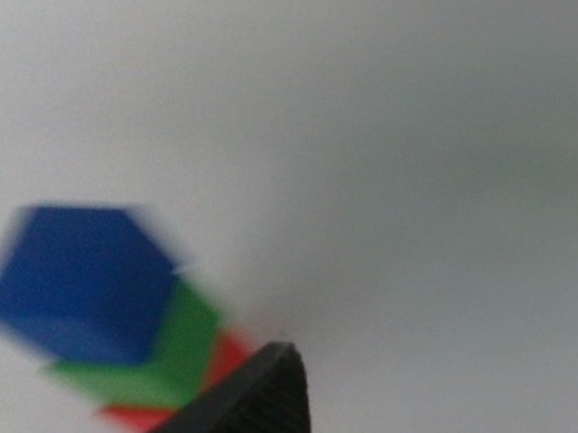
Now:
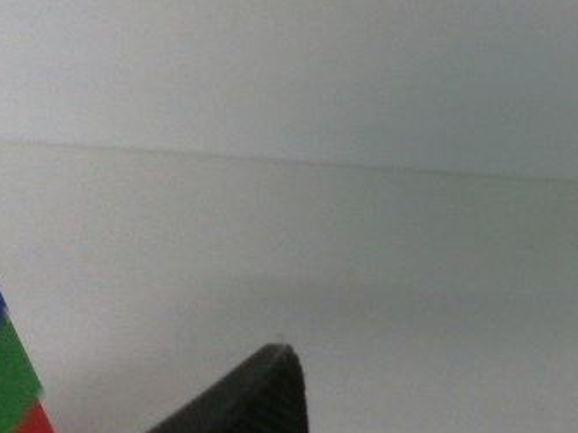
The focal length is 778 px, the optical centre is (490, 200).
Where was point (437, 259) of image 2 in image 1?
[575, 109]
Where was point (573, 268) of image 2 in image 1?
out of view
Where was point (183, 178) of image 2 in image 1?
[293, 5]
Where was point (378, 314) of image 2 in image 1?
[521, 183]
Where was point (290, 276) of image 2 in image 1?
[426, 135]
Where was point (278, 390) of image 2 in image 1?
on the gripper
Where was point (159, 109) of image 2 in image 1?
out of view
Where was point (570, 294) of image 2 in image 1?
out of view
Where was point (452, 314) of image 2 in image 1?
out of view
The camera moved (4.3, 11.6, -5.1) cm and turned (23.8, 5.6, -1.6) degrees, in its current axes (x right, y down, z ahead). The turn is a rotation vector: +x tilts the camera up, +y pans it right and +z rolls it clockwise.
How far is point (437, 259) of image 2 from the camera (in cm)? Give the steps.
Match in image 1: (575, 109)
Lens distortion: small
With the camera's turn undone = (575, 109) rotated by (-23.8, -5.6, 1.6) degrees = (497, 441)
Parallax in y = 441 − 259 = 182 px
Pixels from centre = 441 − 200 = 241 px
Depth = (focal length × move down − pixels from centre × move ahead) ÷ parallax = (778 × 11.6 − 241 × (-5.1)) ÷ 182 = (9024.8 − (-1229.1)) ÷ 182 = 10253.9 ÷ 182 = 56.3 cm
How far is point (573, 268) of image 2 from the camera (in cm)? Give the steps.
Match in image 1: out of view, so can't triangulate
Estimated depth ≈ 55.6 cm
